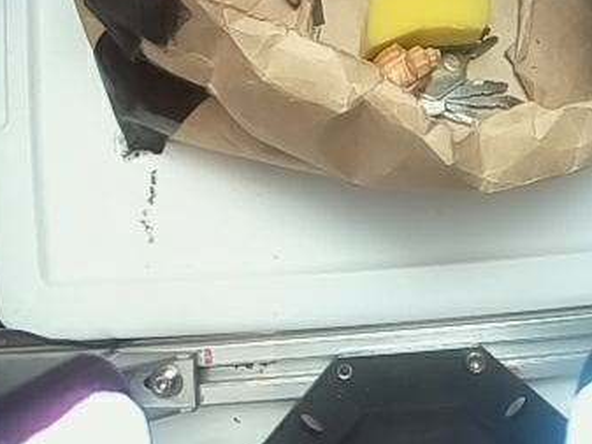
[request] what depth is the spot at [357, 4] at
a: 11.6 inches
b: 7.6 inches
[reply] a
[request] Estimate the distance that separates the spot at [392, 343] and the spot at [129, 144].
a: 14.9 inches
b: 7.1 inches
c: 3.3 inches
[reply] b
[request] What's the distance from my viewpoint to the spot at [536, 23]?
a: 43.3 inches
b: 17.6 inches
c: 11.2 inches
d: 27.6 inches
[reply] c
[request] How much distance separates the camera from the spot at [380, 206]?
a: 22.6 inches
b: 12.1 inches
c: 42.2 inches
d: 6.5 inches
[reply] b
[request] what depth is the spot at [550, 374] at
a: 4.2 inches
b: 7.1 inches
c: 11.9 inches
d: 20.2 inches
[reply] c
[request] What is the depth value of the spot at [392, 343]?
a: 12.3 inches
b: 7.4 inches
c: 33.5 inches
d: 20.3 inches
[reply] a
